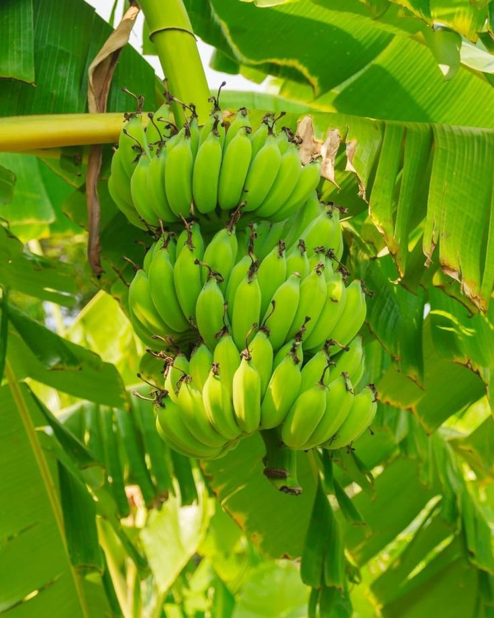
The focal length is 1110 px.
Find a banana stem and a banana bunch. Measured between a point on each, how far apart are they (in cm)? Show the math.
Banana stem: pixel (280, 463), depth: about 146.1 cm
Banana bunch: pixel (207, 170), depth: about 148.9 cm
Offset across the image: about 40.2 cm
Depth offset = 148.9 - 146.1 = 2.8 cm
Straight-line distance = sqrt(offset across the image^2 + depth offset^2) = sqrt(40.2^2 + 2.8^2) = 40.3 cm
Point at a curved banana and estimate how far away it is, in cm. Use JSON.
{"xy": [207, 173], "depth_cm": 149.1}
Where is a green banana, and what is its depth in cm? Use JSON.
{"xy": [188, 278], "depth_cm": 144.6}
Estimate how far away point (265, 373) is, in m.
1.388
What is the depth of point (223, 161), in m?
1.511
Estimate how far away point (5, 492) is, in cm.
194.9
